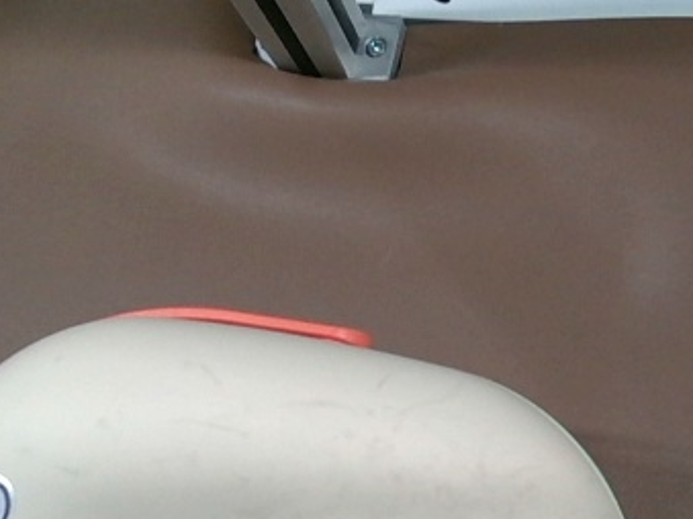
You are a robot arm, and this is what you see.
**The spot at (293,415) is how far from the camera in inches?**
7.0

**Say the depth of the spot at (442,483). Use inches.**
6.4

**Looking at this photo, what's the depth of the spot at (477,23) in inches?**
16.5

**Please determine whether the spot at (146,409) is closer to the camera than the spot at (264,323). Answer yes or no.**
Yes

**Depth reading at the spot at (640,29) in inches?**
15.3

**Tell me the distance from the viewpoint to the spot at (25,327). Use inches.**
17.3

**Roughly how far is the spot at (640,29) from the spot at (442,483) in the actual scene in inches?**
12.0

